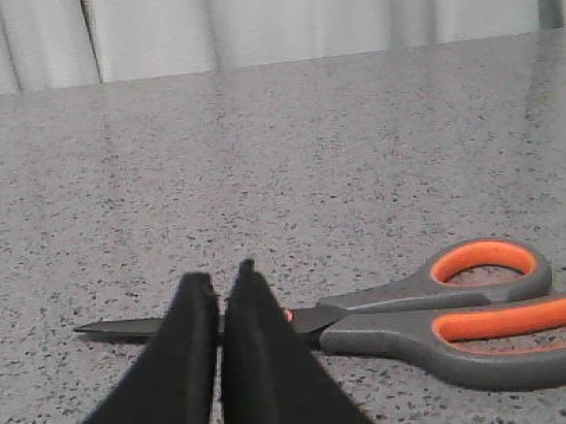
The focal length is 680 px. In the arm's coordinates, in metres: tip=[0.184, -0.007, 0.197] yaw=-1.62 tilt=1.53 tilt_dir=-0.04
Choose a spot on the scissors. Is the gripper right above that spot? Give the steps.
Scissors: at (413, 320)
Where the gripper would land: below the picture
Gap right in the picture ~ 0.063 m
Gap up in the picture ~ 0.105 m
Picture right, in the arm's axes = (cos(yaw), sin(yaw)) = (cos(-1.62), sin(-1.62)) = (-0.049, -0.999)
Picture up, in the arm's axes = (-sin(yaw), cos(yaw)) = (0.999, -0.049)
Move = gap right * picture right + gap up * picture up = 0.063 * (-0.049, -0.999) + 0.105 * (0.999, -0.049) = (0.102, -0.068) m
New position = tip + move = (0.184, -0.007) + (0.102, -0.068) = (0.286, -0.075) m
Length of the move = sqrt(0.102**2 + (-0.068)**2) = 0.123 m
Lined up (within 0.02 m)? 0.123 >= 0.02, so no
